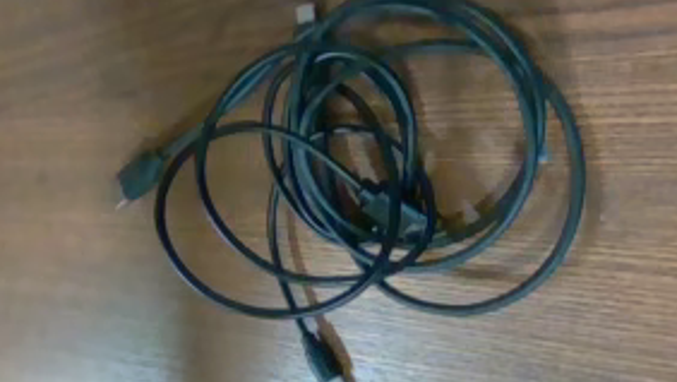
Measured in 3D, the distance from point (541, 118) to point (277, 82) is 10.7 cm.
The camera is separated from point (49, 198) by 41.7 cm.
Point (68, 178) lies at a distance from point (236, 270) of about 12.4 cm.
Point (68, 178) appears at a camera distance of 40.6 cm.
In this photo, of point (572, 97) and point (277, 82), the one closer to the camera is point (572, 97).
